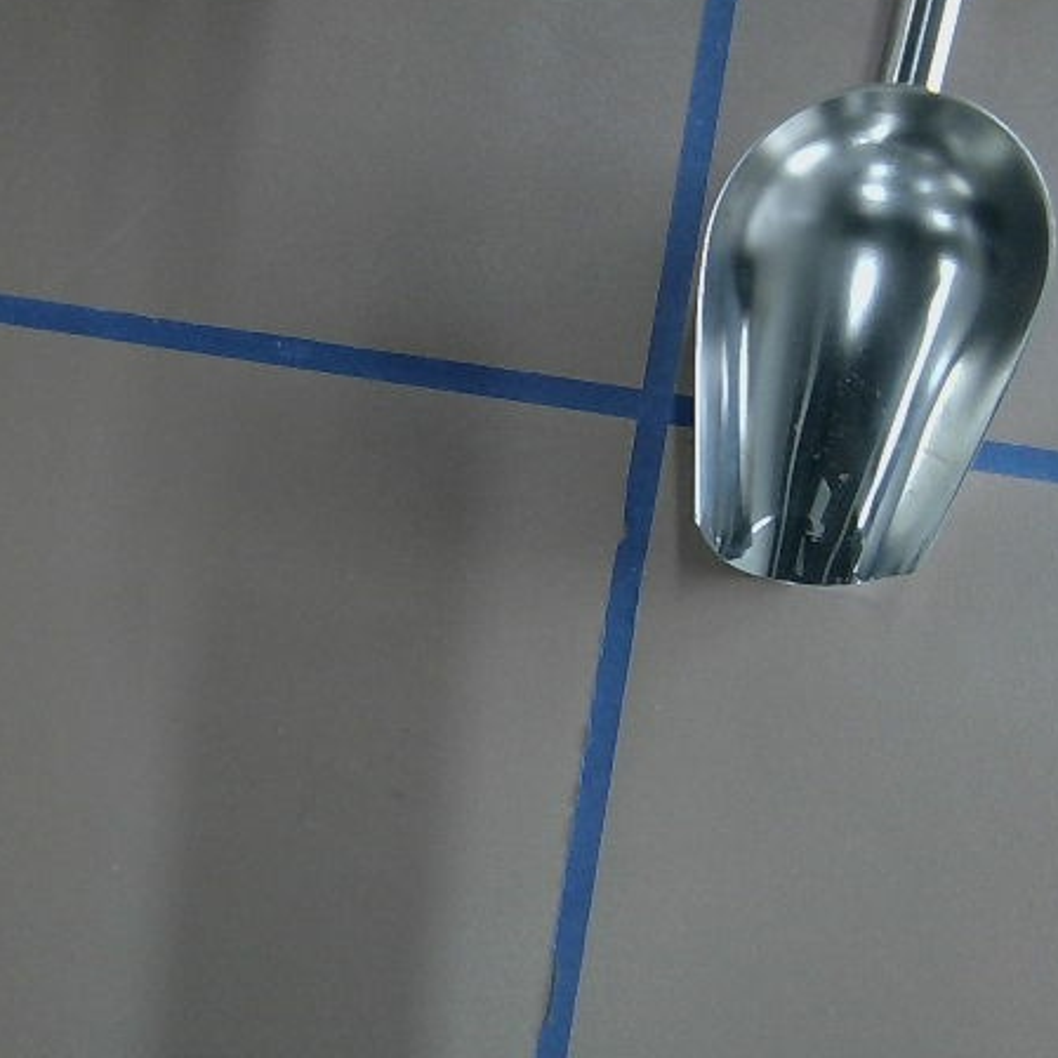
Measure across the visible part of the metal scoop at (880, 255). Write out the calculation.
True size: about 9.6 cm
Endpoints: (702, 250), (1046, 261)
Apparent size = sqrt((1046 - 702)^2 + (261 - 250)^2) = 344 px
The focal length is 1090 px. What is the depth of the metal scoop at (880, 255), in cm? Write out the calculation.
Depth = focal length * true size / apparent size = 1090 * 9.6 / 344 = 30.4 cm
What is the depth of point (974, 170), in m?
0.308
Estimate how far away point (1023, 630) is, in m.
0.344
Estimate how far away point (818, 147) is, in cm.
31.6
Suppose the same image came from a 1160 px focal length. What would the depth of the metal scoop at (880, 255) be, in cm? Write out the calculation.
Depth = focal length * true size / apparent size = 1160 * 9.6 / 344 = 32.4 cm
